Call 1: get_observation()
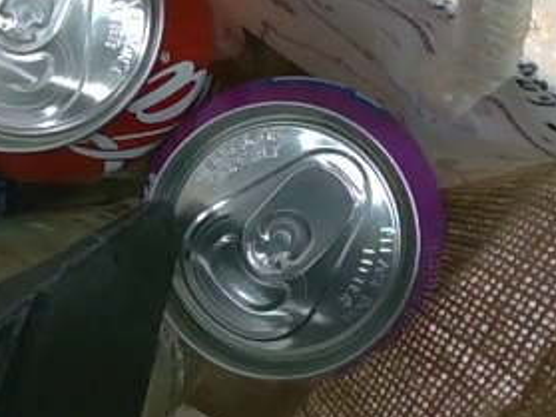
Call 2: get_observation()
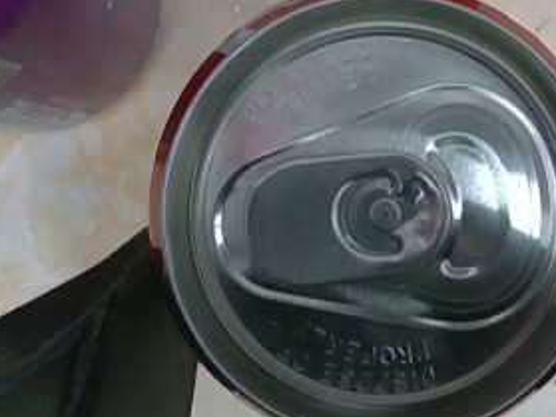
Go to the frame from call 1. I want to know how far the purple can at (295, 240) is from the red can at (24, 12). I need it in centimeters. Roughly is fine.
7 cm
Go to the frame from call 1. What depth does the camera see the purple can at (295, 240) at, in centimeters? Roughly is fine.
14 cm
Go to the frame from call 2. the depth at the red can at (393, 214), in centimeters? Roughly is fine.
10 cm
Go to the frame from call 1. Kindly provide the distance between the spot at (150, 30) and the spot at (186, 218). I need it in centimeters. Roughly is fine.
4 cm
